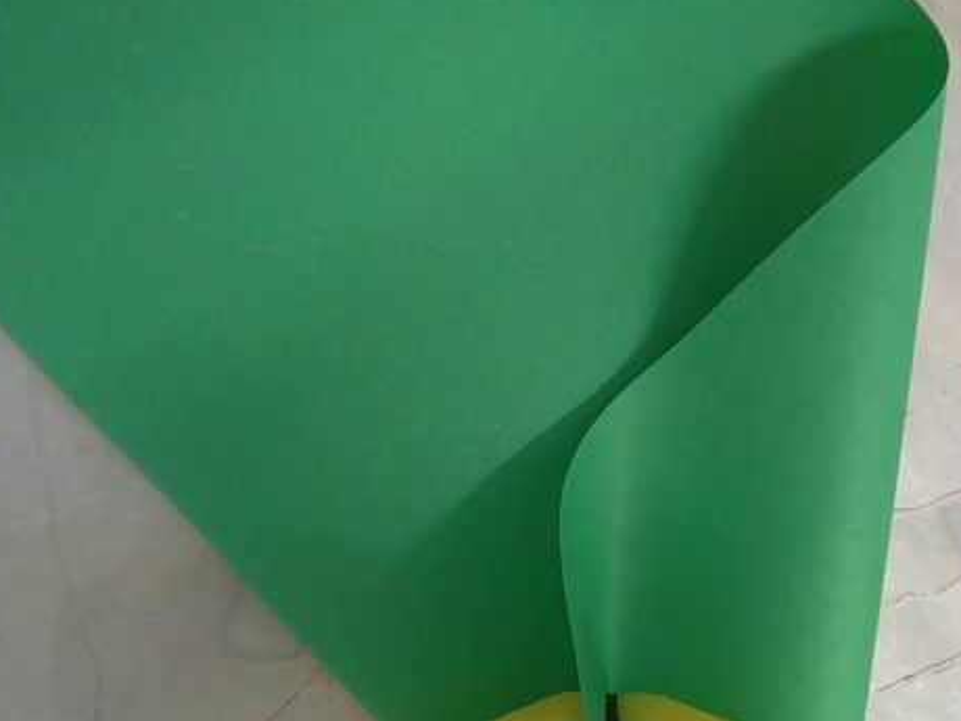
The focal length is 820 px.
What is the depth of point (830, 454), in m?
0.10
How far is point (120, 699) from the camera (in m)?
0.08
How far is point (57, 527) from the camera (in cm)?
7.6
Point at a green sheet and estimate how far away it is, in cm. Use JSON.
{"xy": [475, 258], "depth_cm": 8.5}
